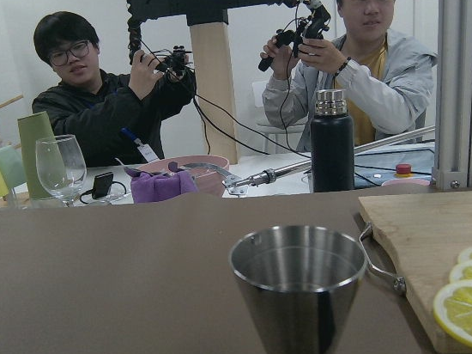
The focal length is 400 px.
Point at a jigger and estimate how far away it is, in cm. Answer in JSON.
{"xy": [299, 273], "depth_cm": 15.5}
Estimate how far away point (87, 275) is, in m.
0.382
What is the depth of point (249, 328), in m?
0.282
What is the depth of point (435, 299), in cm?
25.3
